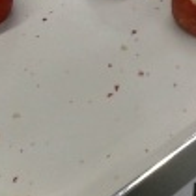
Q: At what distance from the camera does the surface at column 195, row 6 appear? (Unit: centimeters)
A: 16.6 centimeters
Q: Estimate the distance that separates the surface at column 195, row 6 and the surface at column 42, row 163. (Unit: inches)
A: 3.4 inches
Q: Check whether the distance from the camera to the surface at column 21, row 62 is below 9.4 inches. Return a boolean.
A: true
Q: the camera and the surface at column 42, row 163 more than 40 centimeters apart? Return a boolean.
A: false
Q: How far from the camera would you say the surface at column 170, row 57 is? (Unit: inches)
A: 6.9 inches
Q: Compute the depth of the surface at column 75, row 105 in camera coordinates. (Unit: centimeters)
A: 16.5 centimeters
